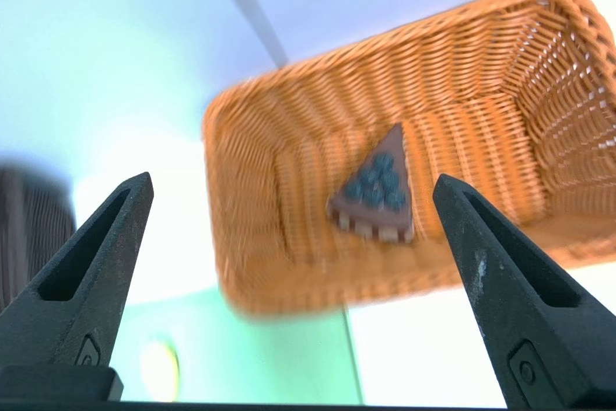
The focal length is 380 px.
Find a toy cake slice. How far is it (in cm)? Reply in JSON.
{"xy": [368, 208], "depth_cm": 33.5}
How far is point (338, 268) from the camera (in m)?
0.323
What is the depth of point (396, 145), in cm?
34.3
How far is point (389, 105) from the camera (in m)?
0.360
